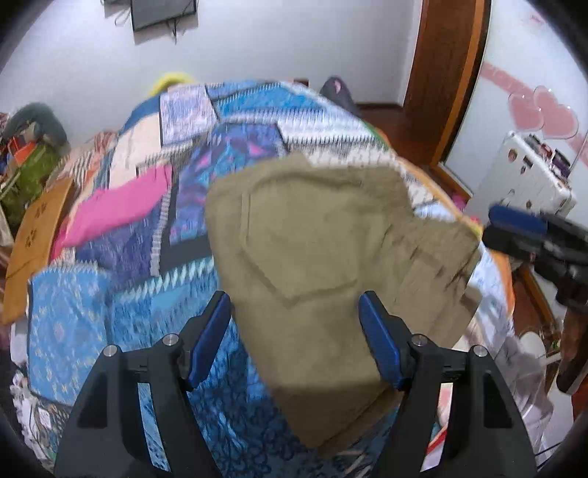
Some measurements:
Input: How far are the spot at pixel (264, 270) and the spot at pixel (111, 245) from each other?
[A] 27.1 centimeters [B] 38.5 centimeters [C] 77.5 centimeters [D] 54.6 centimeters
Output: [A] 27.1 centimeters
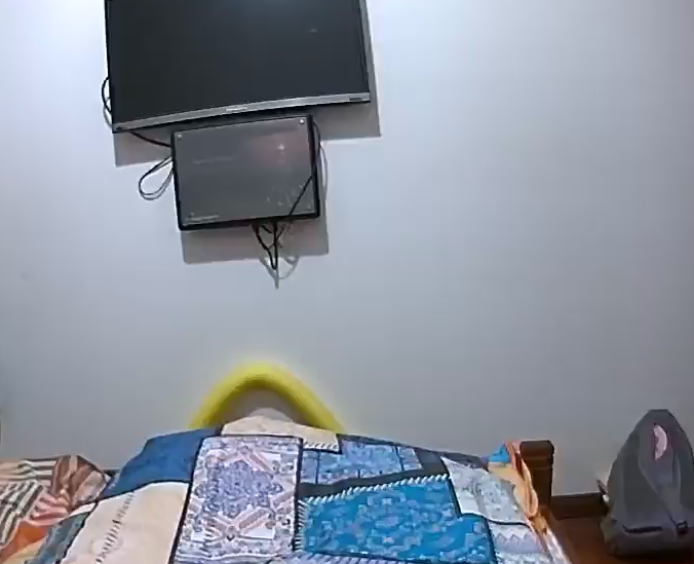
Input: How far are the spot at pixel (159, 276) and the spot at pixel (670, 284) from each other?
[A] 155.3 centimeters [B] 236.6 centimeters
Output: [A] 155.3 centimeters
